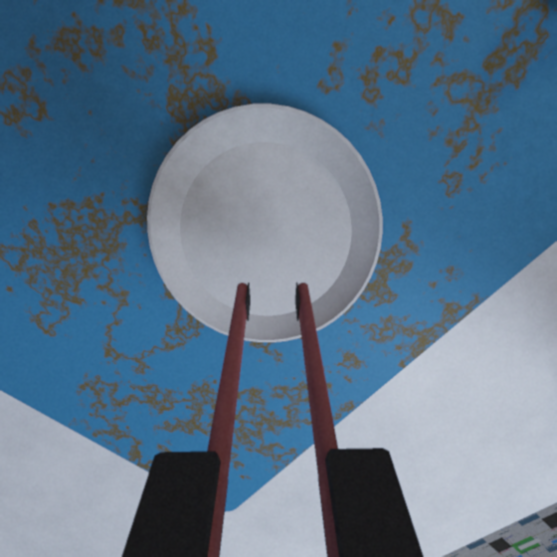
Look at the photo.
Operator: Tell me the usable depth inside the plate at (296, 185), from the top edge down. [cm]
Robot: 1
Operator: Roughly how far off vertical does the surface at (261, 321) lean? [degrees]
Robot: 55
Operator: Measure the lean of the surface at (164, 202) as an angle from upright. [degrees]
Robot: 53
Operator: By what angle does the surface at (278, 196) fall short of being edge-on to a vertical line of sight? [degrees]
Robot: 90
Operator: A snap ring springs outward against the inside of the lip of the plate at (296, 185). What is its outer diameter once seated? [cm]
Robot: 15
